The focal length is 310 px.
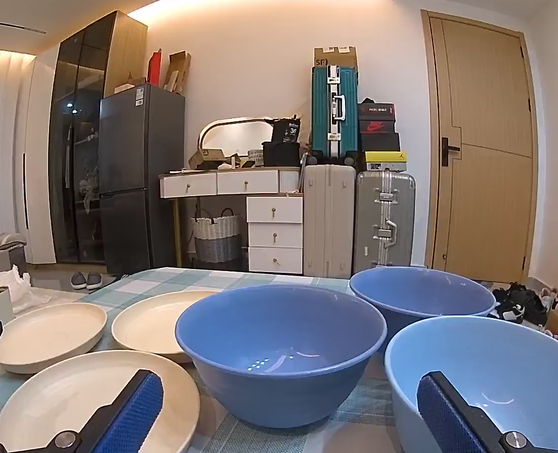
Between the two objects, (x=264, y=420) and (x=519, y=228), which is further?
(x=519, y=228)

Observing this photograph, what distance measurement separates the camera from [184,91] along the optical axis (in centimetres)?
265.1

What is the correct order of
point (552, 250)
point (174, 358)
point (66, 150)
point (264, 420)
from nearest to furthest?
point (264, 420), point (174, 358), point (552, 250), point (66, 150)

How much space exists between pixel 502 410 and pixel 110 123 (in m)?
2.849

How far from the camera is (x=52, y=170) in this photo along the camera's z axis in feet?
8.712

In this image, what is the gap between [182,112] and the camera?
2626 mm

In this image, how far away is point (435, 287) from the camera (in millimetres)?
405

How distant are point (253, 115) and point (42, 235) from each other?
2627 millimetres

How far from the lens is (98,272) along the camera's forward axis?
8.290ft

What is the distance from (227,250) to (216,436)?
6.831ft

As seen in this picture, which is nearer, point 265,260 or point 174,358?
point 174,358

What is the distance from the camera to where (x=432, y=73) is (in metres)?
2.159

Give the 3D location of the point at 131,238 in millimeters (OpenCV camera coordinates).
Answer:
(-1213, 55, 2355)

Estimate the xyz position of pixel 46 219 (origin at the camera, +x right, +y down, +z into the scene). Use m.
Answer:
(-2.555, -0.224, 2.736)

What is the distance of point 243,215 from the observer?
7.746 feet

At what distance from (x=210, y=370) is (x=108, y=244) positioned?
267.4 cm

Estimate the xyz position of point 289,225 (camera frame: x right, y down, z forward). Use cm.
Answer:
(7.1, -0.9, 208.3)

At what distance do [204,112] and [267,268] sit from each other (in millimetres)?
1541

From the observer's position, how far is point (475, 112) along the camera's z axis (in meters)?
2.119

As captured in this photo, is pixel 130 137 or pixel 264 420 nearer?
pixel 264 420

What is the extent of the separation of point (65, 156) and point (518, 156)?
4235 millimetres

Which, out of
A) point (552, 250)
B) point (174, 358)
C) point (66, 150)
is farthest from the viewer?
point (66, 150)

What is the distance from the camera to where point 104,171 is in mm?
2342
